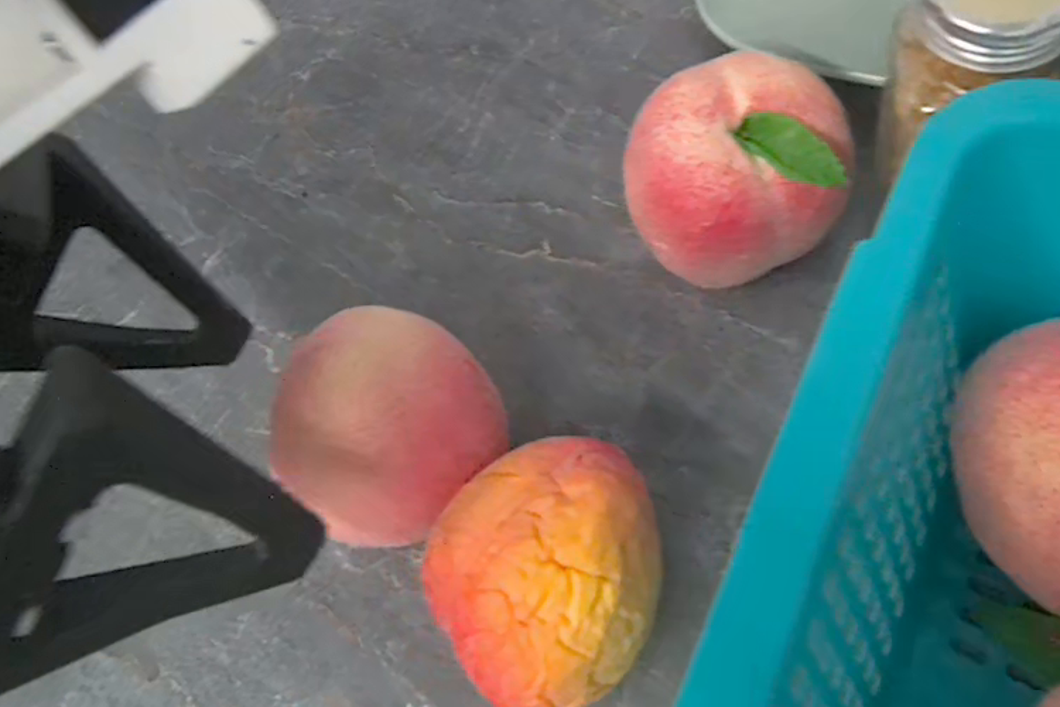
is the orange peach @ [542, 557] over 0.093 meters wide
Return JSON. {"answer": false}
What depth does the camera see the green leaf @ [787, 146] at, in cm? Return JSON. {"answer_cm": 30.6}
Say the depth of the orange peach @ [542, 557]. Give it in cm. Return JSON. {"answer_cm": 25.2}
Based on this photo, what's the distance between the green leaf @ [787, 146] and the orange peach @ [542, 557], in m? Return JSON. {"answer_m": 0.144}
